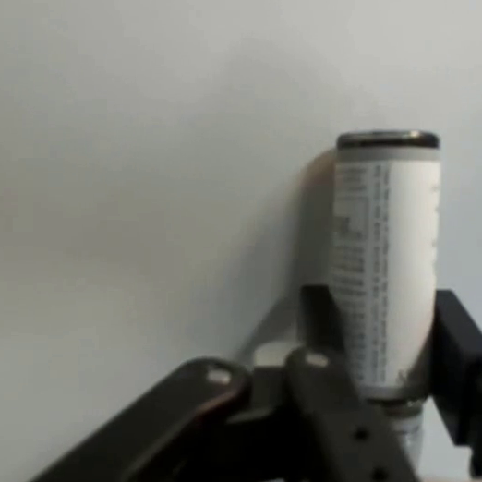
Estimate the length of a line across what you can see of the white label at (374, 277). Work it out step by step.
Physical span ≈ 2.3 cm
Opposite edges: (331, 276), (435, 280)
Span in pixels = √((435 - 331)² + (280 - 276)²) = 104 px
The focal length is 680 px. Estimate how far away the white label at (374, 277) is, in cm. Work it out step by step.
Depth = focal length × physical span / span in pixels = 680 × 2.3 / 104 = 15.0 cm
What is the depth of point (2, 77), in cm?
14.6
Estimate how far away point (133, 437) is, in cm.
10.3
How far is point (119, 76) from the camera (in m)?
0.150
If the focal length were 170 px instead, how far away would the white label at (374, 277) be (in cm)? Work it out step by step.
Depth = focal length × physical span / span in pixels = 170 × 2.3 / 104 = 3.8 cm
